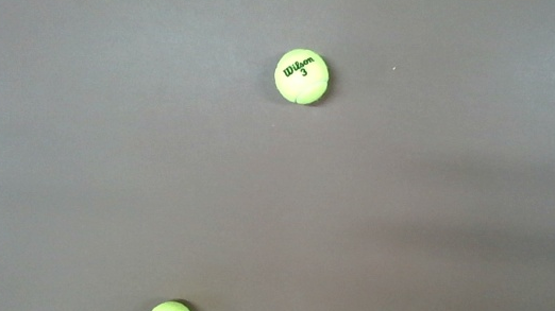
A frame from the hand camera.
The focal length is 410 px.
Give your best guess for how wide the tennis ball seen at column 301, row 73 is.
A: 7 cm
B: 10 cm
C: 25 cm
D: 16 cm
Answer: A
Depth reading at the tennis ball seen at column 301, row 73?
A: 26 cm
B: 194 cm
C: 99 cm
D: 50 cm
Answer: D
